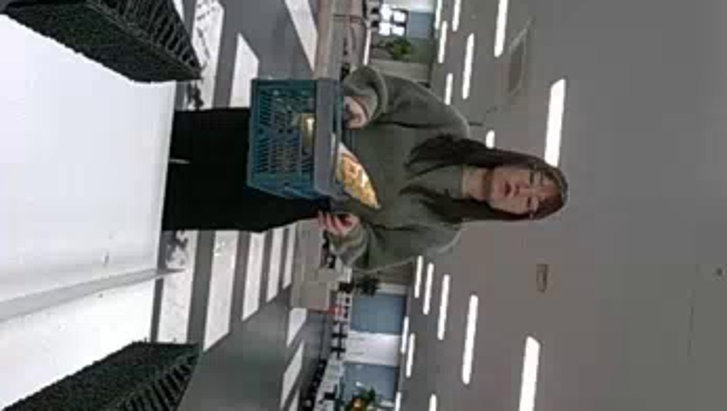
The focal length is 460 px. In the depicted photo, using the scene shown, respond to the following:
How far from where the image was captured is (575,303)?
11.420ft

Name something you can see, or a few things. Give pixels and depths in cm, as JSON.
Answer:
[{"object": "grey ceiling", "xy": [648, 328], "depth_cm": 255.3}]

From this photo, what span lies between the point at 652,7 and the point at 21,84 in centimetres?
349.4

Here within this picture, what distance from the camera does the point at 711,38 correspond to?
7.618 feet

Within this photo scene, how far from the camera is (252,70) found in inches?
141.56

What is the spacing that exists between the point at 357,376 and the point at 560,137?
451.64 inches

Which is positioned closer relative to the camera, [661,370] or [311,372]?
[661,370]

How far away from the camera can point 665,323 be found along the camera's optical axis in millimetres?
2409

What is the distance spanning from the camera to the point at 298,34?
5168mm

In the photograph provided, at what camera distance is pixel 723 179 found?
2.12m

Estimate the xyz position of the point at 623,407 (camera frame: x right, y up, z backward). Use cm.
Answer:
(157.7, -123.1, -270.2)

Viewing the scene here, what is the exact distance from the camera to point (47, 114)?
477 mm

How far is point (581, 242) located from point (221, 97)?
2.85m

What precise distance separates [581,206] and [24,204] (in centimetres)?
373.3

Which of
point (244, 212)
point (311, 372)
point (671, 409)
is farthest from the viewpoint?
point (311, 372)

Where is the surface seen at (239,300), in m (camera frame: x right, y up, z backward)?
(-1.081, -0.836, -3.969)

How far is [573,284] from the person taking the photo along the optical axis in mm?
3544

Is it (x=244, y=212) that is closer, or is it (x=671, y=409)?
(x=244, y=212)
